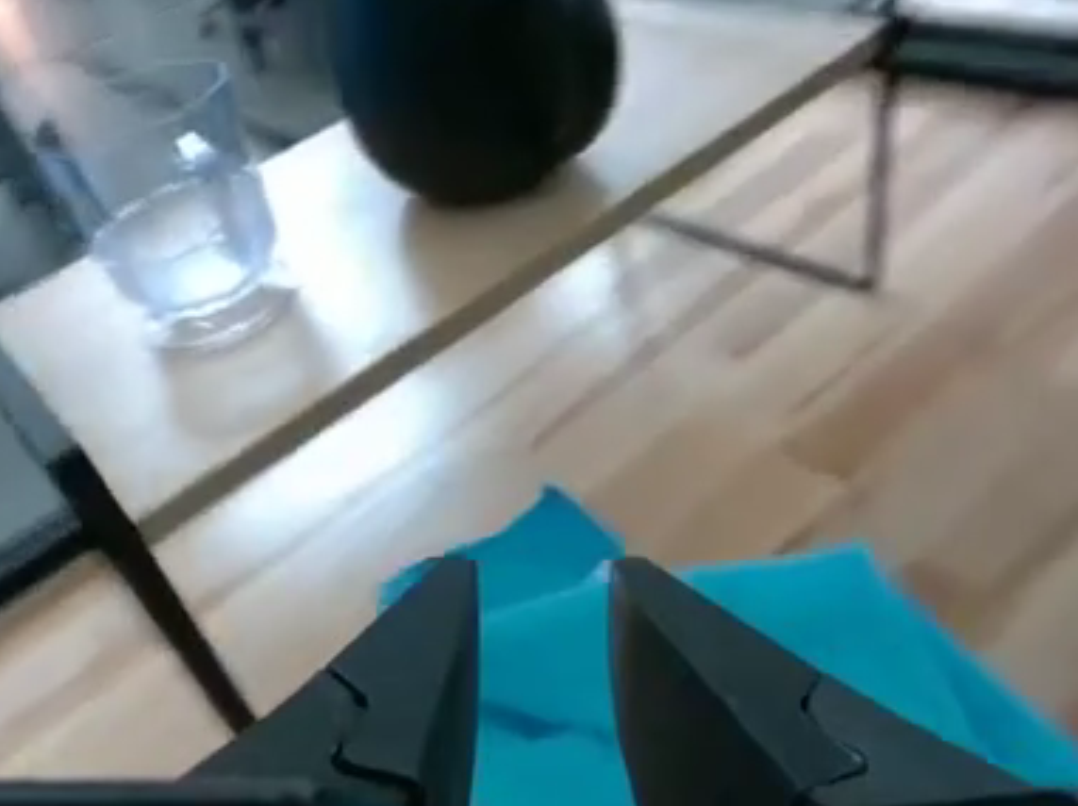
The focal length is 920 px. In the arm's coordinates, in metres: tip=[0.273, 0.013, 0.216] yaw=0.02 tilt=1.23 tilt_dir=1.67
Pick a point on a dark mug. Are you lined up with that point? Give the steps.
Dark mug: pixel (473, 69)
Spot straight below the gripper: below the image
Gap right in the image ≈ -0.015 m
Gap up in the image ≈ 0.268 m
Image right, in the arm's axes = (cos(yaw), sin(yaw)) = (cos(0.02), sin(0.02)) = (1.000, 0.020)
Image up, in the arm's axes = (-sin(yaw), cos(yaw)) = (-0.020, 1.000)
Move = gap right × image right + gap up × image up = -0.015 × (1.000, 0.020) + 0.268 × (-0.020, 1.000) = (-0.020, 0.268) m
New position = tip + move = (0.273, 0.013) + (-0.020, 0.268) = (0.253, 0.281) m
Distance to move = √((-0.020)² + 0.268²) = 0.269 m
Lined up (within 0.02 m)? 0.269 ≥ 0.02, so no
